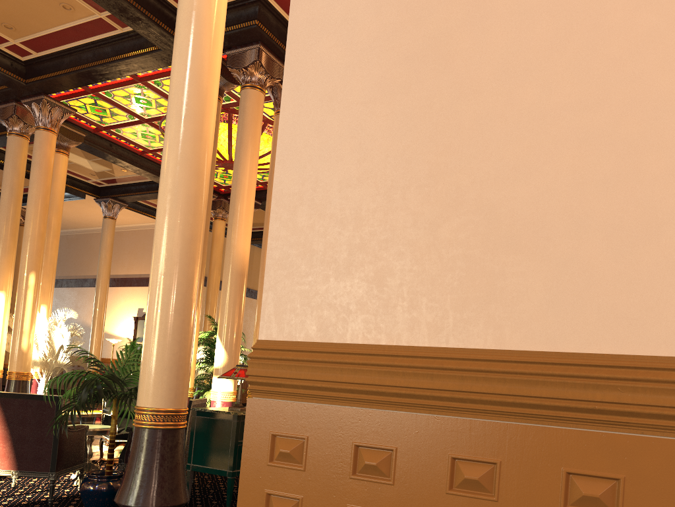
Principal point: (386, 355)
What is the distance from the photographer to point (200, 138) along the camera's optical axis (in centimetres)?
419

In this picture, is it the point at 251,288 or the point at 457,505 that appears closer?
the point at 457,505

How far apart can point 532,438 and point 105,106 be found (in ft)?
40.8

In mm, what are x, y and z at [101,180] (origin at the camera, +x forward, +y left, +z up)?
(15915, 7866, 4858)

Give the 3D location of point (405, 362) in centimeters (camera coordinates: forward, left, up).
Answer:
(173, -7, -2)

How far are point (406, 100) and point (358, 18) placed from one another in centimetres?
37

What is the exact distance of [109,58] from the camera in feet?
29.5

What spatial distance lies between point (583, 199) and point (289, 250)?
0.96m

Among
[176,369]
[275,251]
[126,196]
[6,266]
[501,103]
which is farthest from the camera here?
[126,196]

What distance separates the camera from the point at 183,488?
13.7 ft

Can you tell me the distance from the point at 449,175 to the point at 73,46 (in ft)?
32.9

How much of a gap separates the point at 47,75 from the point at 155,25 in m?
3.06

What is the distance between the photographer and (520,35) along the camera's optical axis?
1.67 m

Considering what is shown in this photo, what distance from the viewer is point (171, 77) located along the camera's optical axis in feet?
13.8

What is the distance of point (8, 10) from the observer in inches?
328

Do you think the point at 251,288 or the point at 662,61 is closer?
the point at 662,61

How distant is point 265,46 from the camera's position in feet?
27.0

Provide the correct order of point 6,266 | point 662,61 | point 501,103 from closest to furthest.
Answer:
point 662,61 → point 501,103 → point 6,266

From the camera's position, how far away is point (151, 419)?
4.04 m

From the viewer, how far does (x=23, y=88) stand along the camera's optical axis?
33.1ft

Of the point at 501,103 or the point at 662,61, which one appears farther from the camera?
the point at 501,103

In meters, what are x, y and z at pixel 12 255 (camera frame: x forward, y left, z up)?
(10.83, 7.03, 1.90)

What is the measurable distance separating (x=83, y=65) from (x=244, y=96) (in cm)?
311
